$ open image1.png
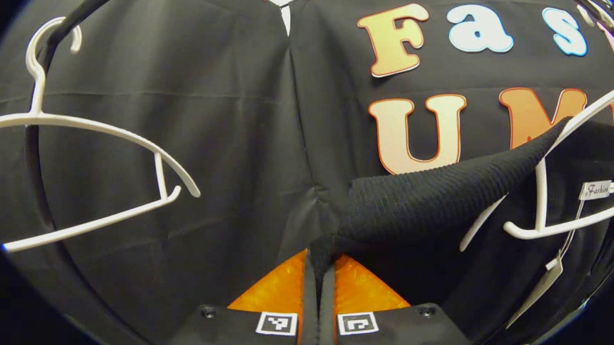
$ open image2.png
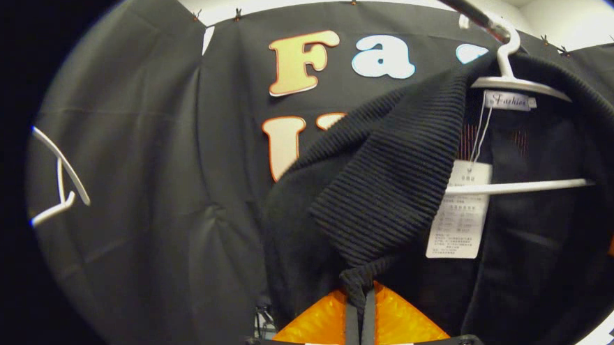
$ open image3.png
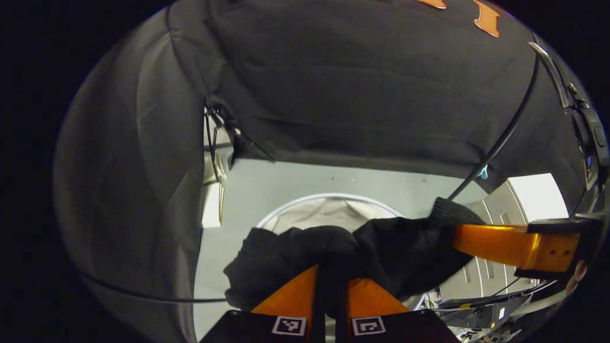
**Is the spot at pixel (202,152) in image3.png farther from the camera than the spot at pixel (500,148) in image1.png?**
Yes

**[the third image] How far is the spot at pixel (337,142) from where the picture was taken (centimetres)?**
95.9 cm

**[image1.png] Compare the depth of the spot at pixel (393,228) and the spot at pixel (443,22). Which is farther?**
The spot at pixel (443,22)

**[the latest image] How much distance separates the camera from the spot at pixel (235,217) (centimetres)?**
82.5 cm

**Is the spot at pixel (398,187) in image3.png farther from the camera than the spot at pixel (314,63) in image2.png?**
Yes

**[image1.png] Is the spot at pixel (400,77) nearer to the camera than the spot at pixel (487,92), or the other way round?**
The spot at pixel (487,92)

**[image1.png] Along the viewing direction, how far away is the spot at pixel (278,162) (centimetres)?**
75.0 cm

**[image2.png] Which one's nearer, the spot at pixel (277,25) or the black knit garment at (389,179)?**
The black knit garment at (389,179)

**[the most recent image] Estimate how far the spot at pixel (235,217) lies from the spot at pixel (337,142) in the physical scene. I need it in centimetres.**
66.7 cm

